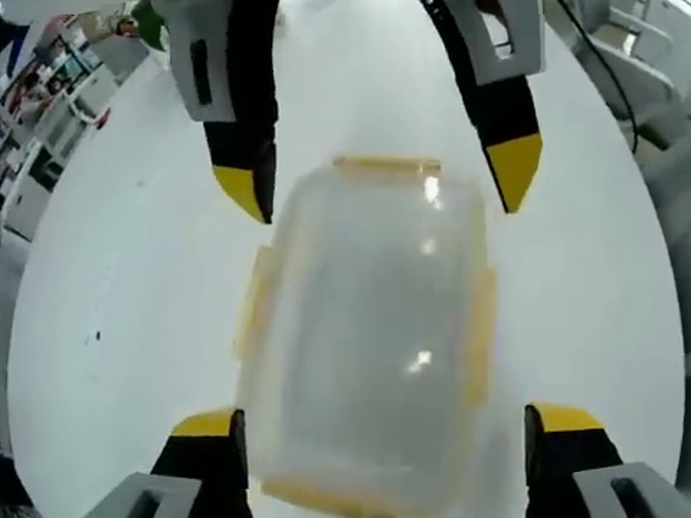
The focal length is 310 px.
Of the spot at pixel <156, 207> and the spot at pixel <542, 89>, which has the smaller depth? the spot at pixel <542, 89>
What is the range offset of the spot at pixel <412, 133> behind the spot at pixel <346, 288>? Give it in centimetres. 4.6 cm
Which is nearer in depth, the spot at pixel <377, 222> or the spot at pixel <485, 396>? the spot at pixel <485, 396>
Distance of the spot at pixel <392, 196> from the lens? Give it in centimetres. 23.9 cm
Could you tell me how far apart the spot at pixel <392, 196> and the spot at pixel <542, 89> really are? Give it in centimetres. 23.2 cm
Please give distance of the spot at pixel <346, 288> from the spot at pixel <377, 222>. Give it in centimetres. 5.7 cm
Compute the norm of the vector from the spot at pixel <156, 207> to the spot at pixel <485, 396>. Give it in centimetres. 38.5 cm
